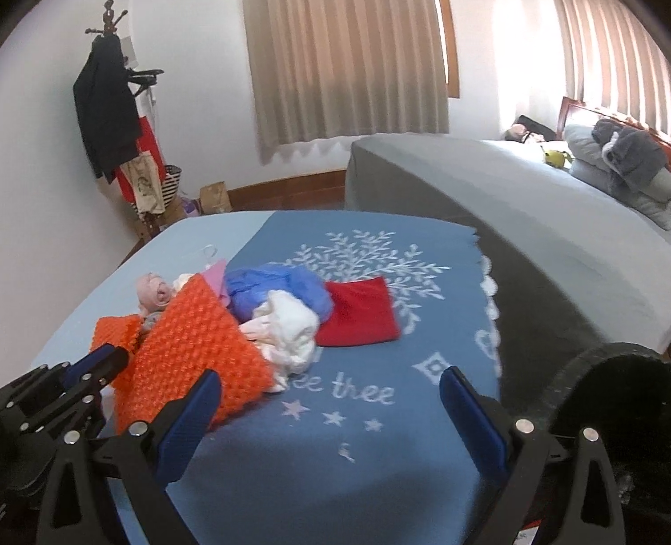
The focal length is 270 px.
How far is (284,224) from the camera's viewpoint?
42.5cm

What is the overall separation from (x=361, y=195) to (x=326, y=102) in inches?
32.46

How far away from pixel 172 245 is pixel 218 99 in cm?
177.8

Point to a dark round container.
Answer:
(633, 416)

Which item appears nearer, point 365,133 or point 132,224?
point 132,224

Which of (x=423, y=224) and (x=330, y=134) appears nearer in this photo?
(x=423, y=224)

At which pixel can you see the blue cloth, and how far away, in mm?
(375,469), 133 mm

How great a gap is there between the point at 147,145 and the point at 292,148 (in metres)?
1.129

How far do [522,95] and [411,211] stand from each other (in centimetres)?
257.6

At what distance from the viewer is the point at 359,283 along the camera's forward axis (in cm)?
27.0

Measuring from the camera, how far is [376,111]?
71.45 inches

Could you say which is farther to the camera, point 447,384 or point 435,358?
point 435,358

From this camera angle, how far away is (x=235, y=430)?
16.1 centimetres

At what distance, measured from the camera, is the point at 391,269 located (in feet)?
0.999

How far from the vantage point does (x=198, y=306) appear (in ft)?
0.563

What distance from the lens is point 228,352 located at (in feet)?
0.513

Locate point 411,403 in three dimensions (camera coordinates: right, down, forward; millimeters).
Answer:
(53, 90, 169)

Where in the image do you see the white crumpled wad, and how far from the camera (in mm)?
(291,331), 170 mm

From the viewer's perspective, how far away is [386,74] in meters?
1.647

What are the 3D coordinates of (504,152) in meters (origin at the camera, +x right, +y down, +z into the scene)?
(0.944, -0.691, 1.210)
